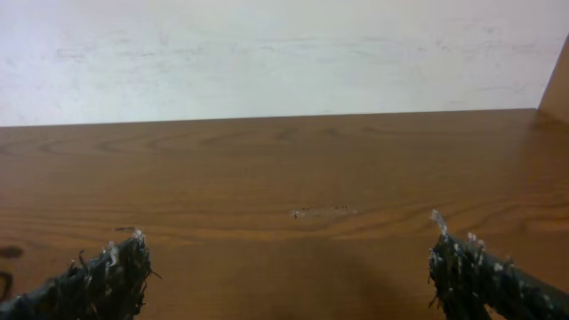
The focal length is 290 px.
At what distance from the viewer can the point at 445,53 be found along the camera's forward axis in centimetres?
56.2

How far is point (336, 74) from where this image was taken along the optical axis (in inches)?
22.78

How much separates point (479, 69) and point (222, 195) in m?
0.56

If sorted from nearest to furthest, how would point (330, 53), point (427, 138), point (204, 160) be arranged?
point (204, 160)
point (427, 138)
point (330, 53)

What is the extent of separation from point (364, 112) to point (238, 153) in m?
0.30

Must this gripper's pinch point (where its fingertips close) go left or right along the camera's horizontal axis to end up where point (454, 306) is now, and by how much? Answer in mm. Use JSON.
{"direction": "right", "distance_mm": 50}

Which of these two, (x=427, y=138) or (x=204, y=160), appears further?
(x=427, y=138)

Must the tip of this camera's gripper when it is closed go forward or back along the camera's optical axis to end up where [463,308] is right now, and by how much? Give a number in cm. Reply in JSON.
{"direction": "back", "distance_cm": 2.3}

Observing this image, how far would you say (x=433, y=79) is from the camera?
587 mm

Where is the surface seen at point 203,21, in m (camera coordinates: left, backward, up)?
(0.144, -0.526, 0.251)

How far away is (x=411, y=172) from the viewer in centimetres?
43.0

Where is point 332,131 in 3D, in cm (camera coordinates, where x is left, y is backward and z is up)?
(-9.9, -55.6, 5.3)

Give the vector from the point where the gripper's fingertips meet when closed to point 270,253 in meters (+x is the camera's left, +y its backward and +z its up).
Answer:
(0.012, -0.213, -0.067)

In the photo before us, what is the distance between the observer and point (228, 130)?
57.2 centimetres

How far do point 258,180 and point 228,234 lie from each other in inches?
4.28

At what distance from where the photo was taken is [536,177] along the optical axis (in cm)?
41.1

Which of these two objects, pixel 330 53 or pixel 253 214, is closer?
pixel 253 214

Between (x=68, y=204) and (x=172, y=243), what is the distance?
182mm

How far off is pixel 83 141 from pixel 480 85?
2.637 feet

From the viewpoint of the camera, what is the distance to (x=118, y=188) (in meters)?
0.42

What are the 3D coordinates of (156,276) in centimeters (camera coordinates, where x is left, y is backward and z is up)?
(12.5, -28.6, -11.8)

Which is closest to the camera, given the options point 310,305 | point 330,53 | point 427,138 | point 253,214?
point 310,305

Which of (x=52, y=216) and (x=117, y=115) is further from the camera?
(x=117, y=115)

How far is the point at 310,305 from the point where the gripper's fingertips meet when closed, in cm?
19.0

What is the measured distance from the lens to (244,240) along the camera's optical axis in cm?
32.4

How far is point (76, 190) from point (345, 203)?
38.0 cm

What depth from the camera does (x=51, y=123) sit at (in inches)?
24.31
